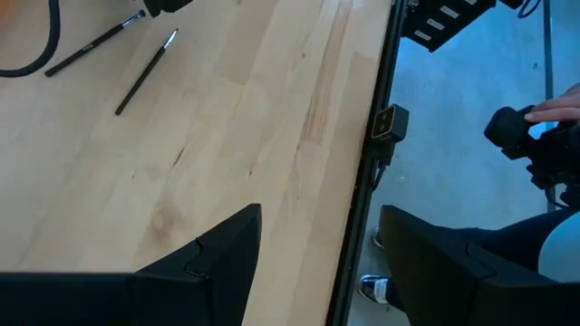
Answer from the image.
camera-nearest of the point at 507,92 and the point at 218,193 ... The point at 218,193
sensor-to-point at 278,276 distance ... 35.7 cm
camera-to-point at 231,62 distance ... 40.2 cm
